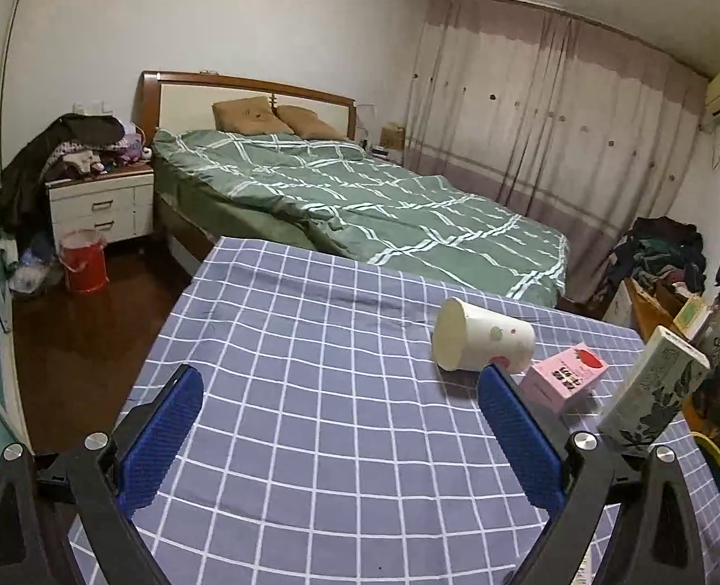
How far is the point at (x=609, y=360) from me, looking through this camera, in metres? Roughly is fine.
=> About 0.37 metres from the camera.
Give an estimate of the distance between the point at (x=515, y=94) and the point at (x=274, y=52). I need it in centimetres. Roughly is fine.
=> About 212 centimetres apart.
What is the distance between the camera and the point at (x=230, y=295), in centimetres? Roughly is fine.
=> I'd say 31 centimetres.
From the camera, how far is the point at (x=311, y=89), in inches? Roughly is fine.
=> About 94 inches from the camera.
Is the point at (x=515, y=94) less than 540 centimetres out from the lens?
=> Yes.
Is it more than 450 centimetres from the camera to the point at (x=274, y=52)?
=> No.
